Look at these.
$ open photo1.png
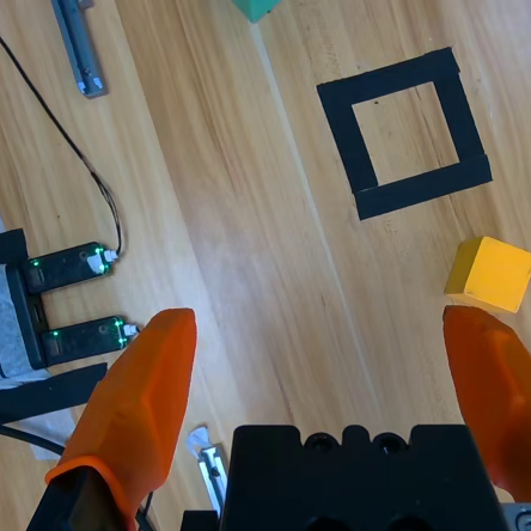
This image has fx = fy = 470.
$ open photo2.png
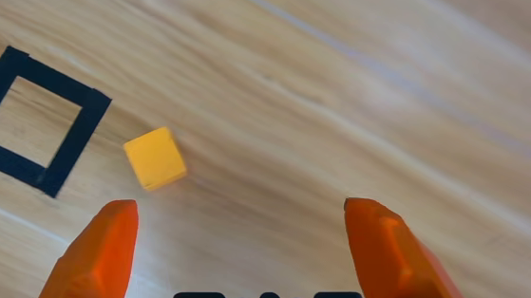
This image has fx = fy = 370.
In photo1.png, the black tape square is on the right.
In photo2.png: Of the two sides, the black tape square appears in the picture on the left.
